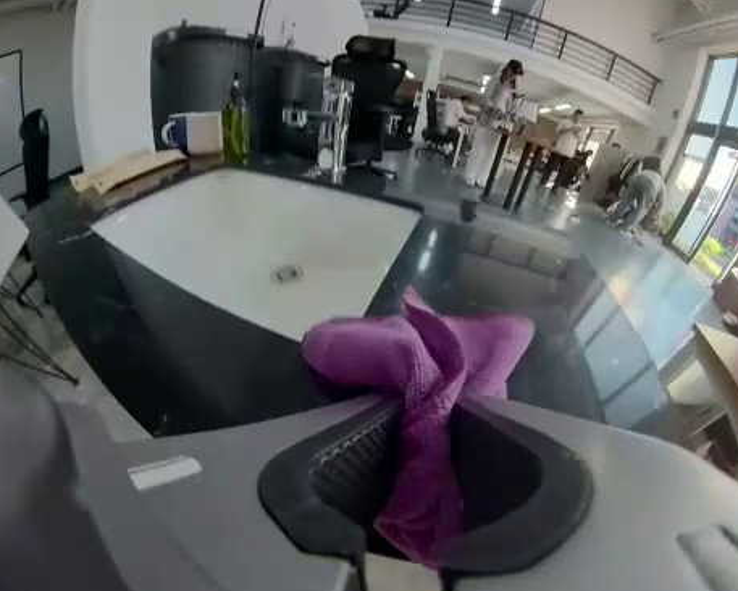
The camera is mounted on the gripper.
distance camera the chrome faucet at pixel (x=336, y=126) The chrome faucet at pixel (x=336, y=126) sits 384 millimeters from the camera.
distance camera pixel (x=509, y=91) Pixel (x=509, y=91) sits 1701 millimeters from the camera.
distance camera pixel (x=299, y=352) Pixel (x=299, y=352) sits 160 millimeters from the camera.
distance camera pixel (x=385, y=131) Pixel (x=385, y=131) sits 1211 millimeters from the camera.
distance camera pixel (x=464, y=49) Pixel (x=464, y=49) sits 3101 millimeters from the camera.
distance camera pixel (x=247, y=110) Pixel (x=247, y=110) sits 440 millimeters from the camera.
